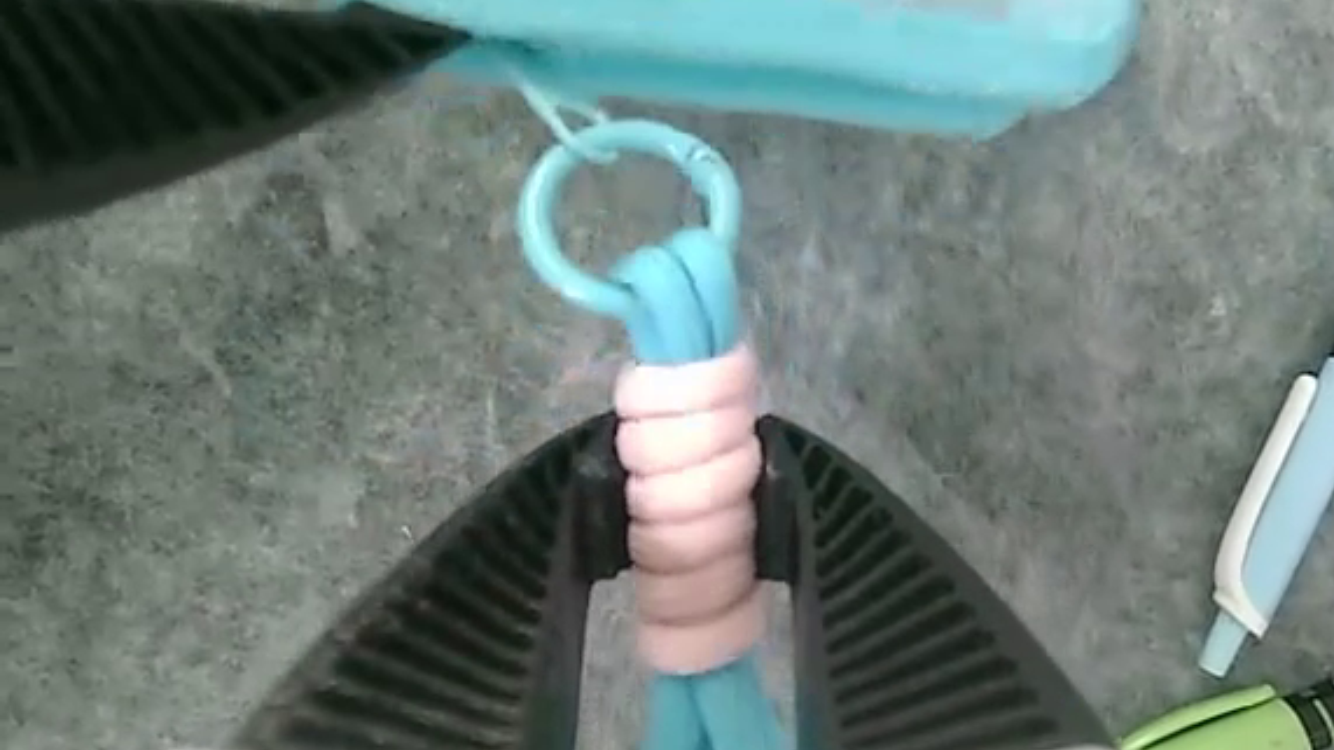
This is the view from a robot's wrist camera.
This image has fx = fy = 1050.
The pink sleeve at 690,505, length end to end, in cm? 3.5 centimetres.
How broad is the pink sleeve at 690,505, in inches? 0.6 inches.
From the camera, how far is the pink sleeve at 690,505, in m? 0.122 metres.
